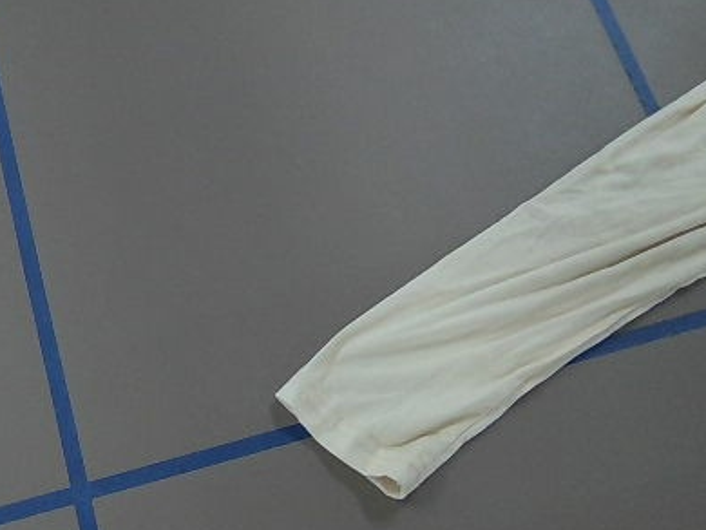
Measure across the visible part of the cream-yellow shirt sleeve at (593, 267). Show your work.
Actual span ~ 9.3 cm
Edge pixels: (542, 191), (629, 319)
Span in pixels = sqrt((629 - 542)**2 + (319 - 191)**2) = 155 px
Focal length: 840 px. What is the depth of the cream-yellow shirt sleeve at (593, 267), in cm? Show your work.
Distance from the camera = focal length * actual span / span in pixels = 840 * 9.3 / 155 = 50.4 cm
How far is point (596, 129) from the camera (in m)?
0.53
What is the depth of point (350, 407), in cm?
48.2
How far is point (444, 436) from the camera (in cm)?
47.6
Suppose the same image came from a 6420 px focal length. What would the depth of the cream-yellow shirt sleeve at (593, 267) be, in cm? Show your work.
Distance from the camera = focal length * actual span / span in pixels = 6420 * 9.3 / 155 = 385.2 cm
